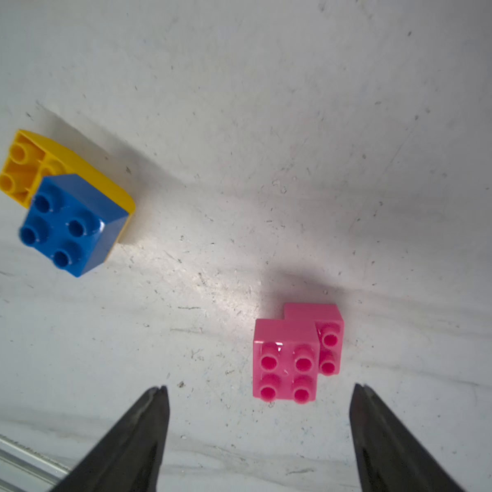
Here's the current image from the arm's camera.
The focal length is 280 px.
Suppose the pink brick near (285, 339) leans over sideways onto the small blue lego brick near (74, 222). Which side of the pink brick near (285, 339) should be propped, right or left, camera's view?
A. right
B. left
B

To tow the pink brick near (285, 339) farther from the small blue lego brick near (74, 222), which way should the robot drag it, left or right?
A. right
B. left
A

